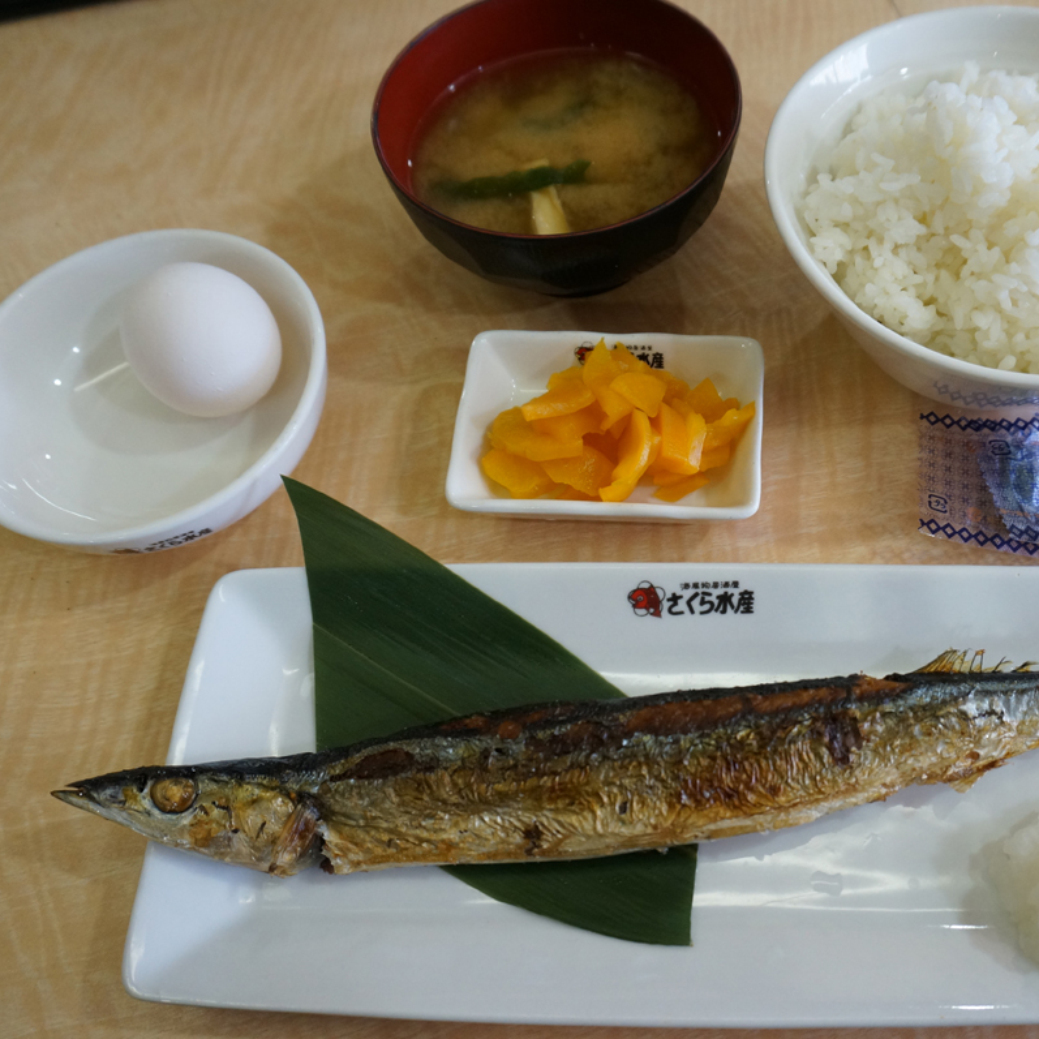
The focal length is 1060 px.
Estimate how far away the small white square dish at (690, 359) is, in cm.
32.9
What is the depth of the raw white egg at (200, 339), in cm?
31.7
